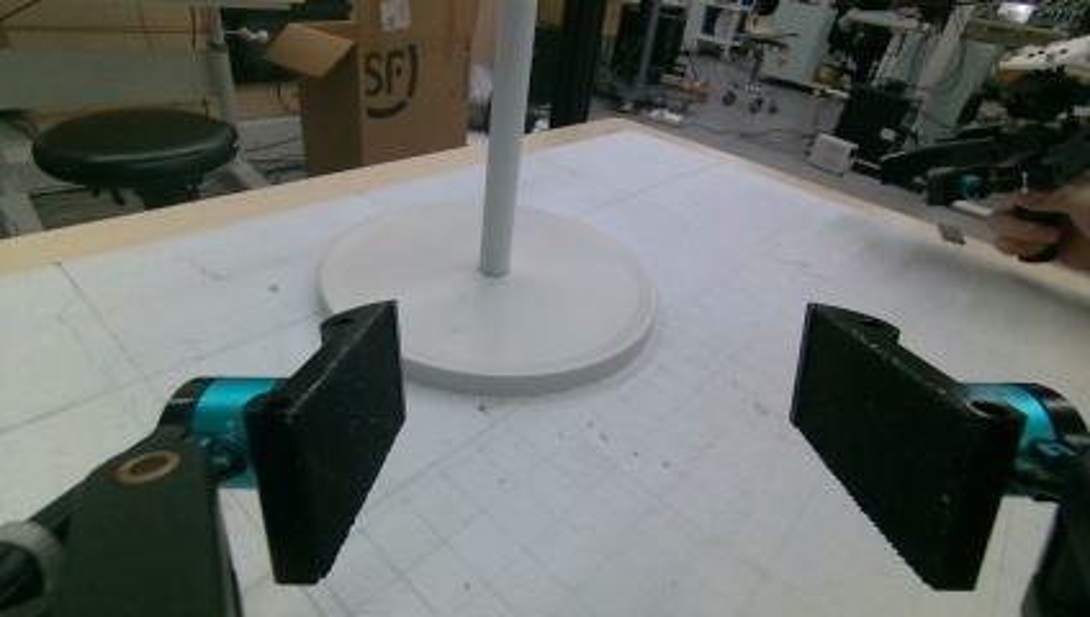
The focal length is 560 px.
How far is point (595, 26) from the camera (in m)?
1.306
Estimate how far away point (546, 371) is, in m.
0.278
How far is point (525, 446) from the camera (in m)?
0.249
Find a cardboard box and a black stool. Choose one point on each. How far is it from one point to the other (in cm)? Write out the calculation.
Cardboard box: pixel (379, 65), depth ≈ 163.5 cm
Black stool: pixel (150, 150), depth ≈ 96.2 cm
Difference across the image ≈ 48.3 cm
Depth difference = 163.5 - 96.2 = 67.3 cm
Straight-line distance = √(difference across the image² + depth difference²) = √(48.3² + 67.3²) = 82.8 cm
